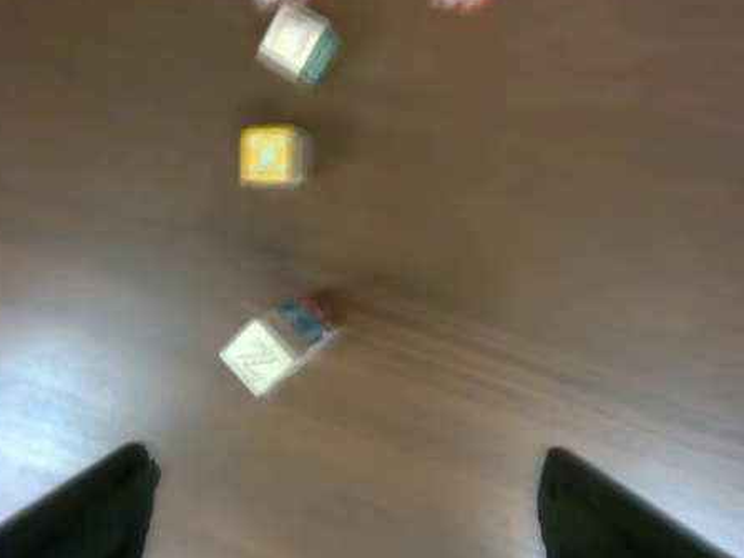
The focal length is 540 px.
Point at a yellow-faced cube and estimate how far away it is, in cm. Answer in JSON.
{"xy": [274, 145], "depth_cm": 32.5}
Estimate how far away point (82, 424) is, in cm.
41.3
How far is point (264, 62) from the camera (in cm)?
35.4
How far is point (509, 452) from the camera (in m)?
0.337
